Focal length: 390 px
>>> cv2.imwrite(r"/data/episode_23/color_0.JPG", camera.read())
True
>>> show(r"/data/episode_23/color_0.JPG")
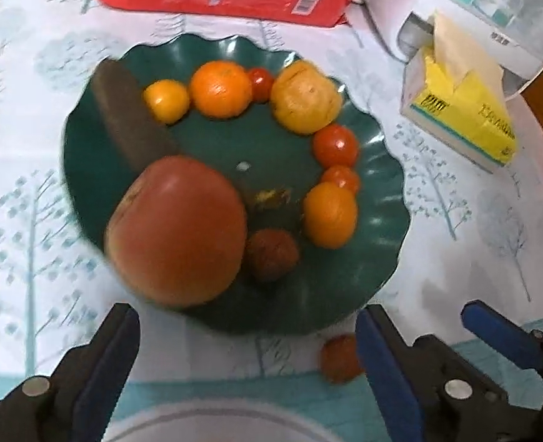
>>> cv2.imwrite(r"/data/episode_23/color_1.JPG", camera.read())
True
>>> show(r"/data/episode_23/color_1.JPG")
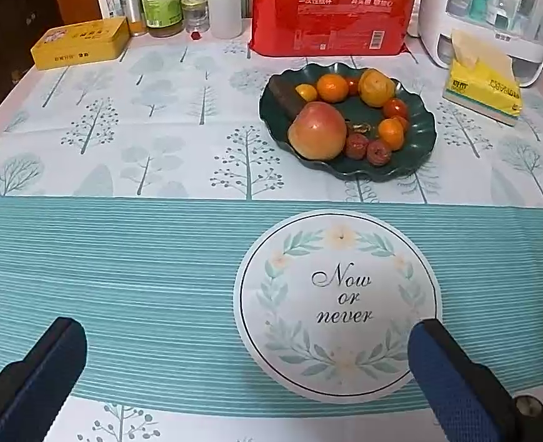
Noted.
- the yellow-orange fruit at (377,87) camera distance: 50 cm.
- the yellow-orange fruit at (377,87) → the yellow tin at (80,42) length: 53 cm.
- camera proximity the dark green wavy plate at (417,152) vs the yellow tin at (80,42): The dark green wavy plate.
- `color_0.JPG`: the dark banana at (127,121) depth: 21 cm.
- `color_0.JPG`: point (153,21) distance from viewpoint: 32 cm.
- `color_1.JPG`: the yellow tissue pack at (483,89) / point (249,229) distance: 44 cm.
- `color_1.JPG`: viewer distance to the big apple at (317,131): 41 cm.
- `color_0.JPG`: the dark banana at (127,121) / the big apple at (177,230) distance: 10 cm.
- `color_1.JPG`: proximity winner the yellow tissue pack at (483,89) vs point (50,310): Point (50,310).
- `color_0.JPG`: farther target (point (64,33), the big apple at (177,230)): Point (64,33).
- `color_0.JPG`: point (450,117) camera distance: 36 cm.
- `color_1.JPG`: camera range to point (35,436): 7 cm.
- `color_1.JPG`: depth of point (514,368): 31 cm.
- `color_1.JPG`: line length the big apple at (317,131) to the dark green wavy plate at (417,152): 15 cm.
